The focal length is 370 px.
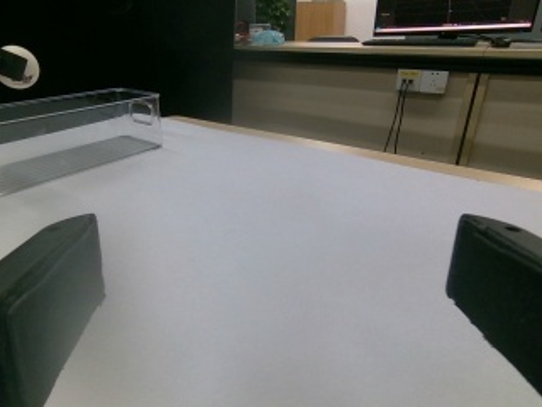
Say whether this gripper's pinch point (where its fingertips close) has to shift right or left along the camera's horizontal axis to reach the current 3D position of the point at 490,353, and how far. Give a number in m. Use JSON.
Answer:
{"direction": "right", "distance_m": 0.112}

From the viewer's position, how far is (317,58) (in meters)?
1.606

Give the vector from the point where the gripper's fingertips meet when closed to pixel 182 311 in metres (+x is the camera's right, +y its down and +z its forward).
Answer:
(-0.053, 0.058, 0.104)

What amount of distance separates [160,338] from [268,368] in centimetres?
6.1

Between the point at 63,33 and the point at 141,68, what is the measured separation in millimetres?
229

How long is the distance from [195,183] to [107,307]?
0.195 m

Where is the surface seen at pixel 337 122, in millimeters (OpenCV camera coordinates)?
(291, -355, 1654)

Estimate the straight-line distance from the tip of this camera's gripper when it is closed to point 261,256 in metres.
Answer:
0.161

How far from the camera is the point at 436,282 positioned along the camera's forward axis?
0.248 meters

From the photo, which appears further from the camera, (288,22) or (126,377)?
(288,22)

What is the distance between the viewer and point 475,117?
4.538 feet

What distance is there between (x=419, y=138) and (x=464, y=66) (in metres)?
0.290

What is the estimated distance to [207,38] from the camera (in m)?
1.175

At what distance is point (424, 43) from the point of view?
58.81 inches

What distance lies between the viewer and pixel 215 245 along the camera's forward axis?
0.283m

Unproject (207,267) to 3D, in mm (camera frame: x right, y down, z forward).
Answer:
(-45, 45, 257)

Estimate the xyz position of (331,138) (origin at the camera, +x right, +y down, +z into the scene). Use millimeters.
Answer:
(268, -295, 1697)

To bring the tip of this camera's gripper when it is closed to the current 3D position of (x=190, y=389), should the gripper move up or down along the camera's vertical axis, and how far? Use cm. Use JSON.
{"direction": "down", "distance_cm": 8.1}

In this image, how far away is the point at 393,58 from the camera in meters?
1.445

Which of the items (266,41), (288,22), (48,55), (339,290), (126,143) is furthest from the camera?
(288,22)

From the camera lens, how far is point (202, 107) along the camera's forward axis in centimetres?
123.9

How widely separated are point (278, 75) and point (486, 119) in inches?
34.27

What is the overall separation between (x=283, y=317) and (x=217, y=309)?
0.040 m

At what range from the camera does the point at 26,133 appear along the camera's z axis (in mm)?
353

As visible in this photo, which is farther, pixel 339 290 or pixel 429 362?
pixel 339 290

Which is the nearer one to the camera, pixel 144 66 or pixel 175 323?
pixel 175 323

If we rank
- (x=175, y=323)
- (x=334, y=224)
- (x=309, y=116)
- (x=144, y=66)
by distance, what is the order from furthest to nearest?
(x=309, y=116)
(x=144, y=66)
(x=334, y=224)
(x=175, y=323)
